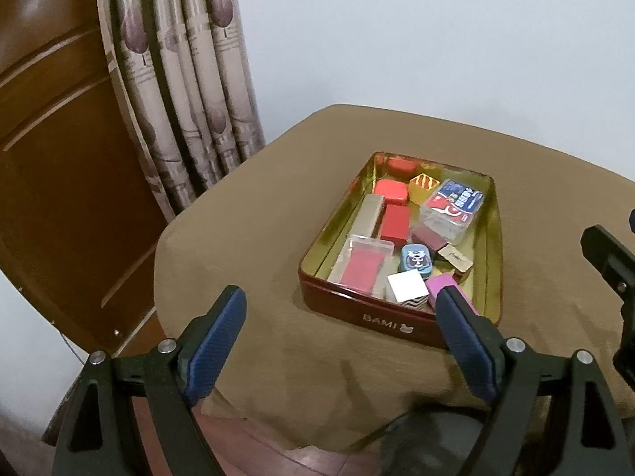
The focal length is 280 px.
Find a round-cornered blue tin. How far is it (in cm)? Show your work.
Location: (416, 259)
Edges: (399, 259), (432, 262)
Size in pixels = √((432 - 399)² + (262 - 259)²) = 33 px
Actual size ≈ 3.2 cm
Depth = focal length · actual size / size in pixels = 280 · 3.2 / 33 = 27.2 cm
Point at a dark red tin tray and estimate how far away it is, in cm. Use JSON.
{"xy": [369, 315], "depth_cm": 20.7}
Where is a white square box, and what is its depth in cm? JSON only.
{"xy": [407, 287], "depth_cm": 22.2}
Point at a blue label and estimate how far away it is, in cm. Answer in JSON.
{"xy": [452, 204], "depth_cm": 30.3}
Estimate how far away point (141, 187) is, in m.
0.725
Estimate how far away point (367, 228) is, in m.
0.295
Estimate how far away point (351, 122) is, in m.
0.610
